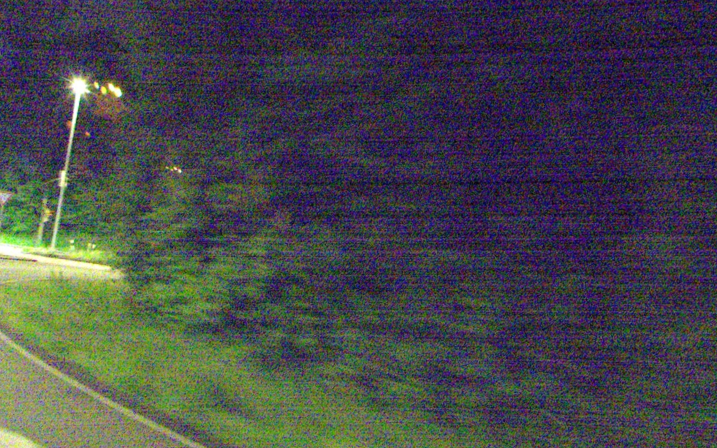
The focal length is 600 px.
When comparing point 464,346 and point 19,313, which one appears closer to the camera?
point 464,346

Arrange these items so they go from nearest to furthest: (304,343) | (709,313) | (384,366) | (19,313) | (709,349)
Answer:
1. (709,349)
2. (709,313)
3. (384,366)
4. (304,343)
5. (19,313)

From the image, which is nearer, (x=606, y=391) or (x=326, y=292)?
(x=606, y=391)

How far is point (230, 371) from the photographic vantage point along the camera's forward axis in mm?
9928

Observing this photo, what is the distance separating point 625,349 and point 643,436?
1.37 m

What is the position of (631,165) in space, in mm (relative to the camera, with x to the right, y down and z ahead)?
(3739, -759, 8583)

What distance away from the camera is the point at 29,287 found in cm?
1754

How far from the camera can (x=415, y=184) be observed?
33.2 feet

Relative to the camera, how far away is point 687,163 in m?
7.01

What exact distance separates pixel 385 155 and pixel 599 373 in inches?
217

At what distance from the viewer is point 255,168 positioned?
41.1 feet

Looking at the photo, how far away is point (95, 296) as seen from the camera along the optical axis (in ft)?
60.5

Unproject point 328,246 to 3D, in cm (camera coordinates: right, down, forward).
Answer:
(-46, 33, 903)

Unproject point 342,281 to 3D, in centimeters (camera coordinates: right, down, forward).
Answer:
(-25, 85, 912)

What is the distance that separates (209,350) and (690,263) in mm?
7746

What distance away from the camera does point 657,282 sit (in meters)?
7.40

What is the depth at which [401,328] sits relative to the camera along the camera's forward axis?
8399mm

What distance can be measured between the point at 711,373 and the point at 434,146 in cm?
442

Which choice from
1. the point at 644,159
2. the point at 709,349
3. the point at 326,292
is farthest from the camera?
the point at 326,292

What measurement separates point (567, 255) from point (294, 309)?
175 inches

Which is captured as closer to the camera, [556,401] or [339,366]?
[556,401]

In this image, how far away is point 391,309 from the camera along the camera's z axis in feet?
28.9

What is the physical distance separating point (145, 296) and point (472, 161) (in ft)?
28.7
